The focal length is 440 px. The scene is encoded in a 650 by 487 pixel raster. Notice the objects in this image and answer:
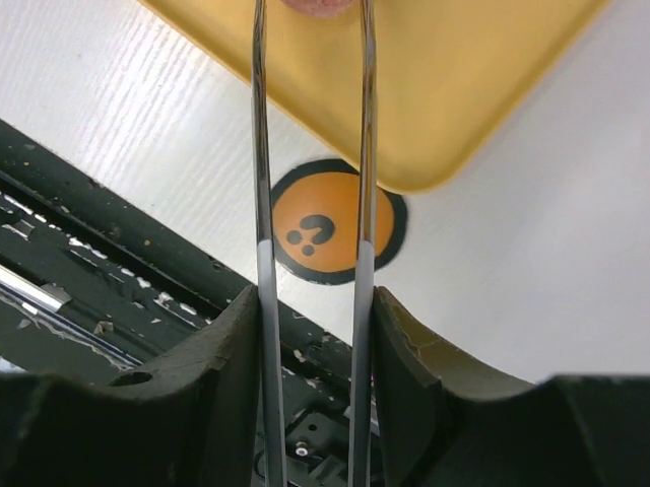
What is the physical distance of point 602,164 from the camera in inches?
10.36

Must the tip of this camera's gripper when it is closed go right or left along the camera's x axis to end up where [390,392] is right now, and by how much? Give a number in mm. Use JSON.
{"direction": "right", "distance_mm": 17}

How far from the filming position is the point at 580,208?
27.3 centimetres

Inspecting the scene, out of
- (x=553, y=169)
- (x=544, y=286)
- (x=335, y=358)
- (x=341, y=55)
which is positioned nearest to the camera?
(x=341, y=55)

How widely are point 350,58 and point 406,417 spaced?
20.9cm

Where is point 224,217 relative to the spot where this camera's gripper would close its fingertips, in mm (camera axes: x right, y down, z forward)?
(-60, -34, 126)

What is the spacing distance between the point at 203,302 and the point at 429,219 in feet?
0.528

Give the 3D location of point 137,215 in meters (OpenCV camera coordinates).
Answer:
(-0.120, -0.018, 0.279)

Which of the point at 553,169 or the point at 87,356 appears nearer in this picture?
the point at 553,169

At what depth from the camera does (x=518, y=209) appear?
0.273 m

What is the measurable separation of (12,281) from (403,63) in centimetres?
28.4

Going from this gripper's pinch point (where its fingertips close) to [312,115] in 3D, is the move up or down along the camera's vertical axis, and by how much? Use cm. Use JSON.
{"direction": "up", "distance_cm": 9.1}

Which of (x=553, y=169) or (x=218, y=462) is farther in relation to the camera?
(x=553, y=169)

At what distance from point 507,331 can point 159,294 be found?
0.239m

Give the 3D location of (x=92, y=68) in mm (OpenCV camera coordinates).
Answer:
(-130, -98, 244)

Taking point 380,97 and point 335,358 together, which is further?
point 335,358

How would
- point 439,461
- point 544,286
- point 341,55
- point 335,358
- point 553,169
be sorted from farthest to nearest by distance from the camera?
point 335,358 → point 544,286 → point 553,169 → point 341,55 → point 439,461

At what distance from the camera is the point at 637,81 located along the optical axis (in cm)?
24.6

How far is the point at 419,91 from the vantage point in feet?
0.807

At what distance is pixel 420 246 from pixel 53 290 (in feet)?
0.807

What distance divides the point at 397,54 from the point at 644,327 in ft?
0.828

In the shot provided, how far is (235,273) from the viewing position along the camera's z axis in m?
0.294

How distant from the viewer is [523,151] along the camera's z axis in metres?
0.260

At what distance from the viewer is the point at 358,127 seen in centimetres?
25.4

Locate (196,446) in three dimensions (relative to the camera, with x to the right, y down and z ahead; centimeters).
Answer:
(-1.8, 2.9, 6.2)

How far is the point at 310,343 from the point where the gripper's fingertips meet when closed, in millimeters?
174

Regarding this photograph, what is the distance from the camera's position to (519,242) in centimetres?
28.1
